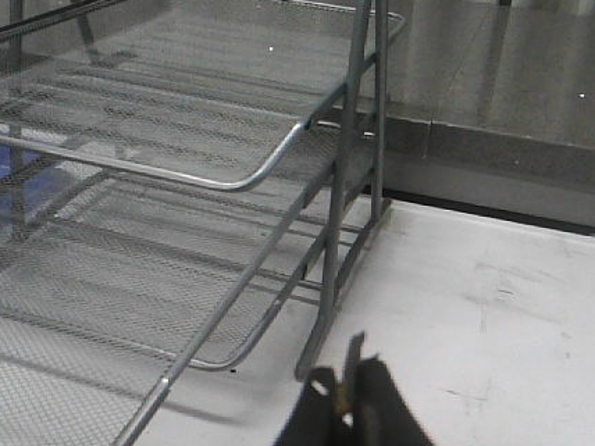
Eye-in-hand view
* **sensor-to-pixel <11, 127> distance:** 0.46 m
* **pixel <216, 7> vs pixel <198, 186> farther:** Pixel <216, 7>
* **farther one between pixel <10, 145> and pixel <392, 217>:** Pixel <392, 217>
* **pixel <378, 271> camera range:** 0.61 m
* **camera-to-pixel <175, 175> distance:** 0.41 m
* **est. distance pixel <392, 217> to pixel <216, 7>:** 0.28 m
